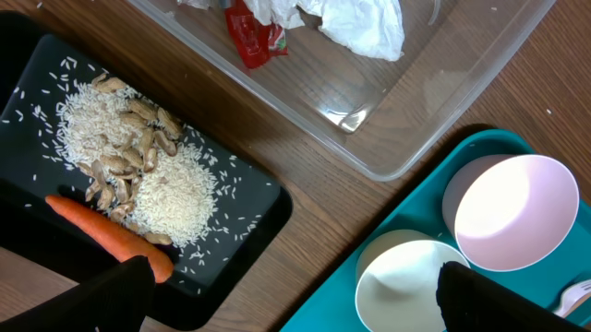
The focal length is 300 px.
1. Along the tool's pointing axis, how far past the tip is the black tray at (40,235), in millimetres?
153
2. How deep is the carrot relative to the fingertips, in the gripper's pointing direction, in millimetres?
154
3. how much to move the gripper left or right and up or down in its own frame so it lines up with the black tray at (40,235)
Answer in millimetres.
244 left / 111 down
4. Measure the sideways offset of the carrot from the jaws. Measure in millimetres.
166 left
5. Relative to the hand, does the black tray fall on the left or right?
left
